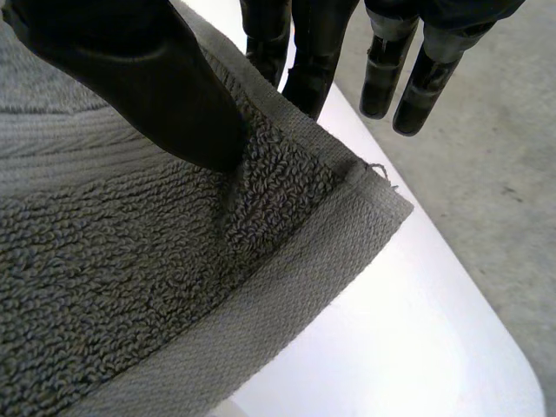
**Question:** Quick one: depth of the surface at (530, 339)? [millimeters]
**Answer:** 465

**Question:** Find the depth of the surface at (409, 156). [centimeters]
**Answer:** 52.6

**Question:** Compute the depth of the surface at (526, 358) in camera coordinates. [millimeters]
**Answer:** 468

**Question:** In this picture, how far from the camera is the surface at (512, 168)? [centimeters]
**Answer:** 45.1

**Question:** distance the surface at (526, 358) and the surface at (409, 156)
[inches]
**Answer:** 12.7

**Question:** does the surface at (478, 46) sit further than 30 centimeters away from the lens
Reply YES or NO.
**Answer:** YES

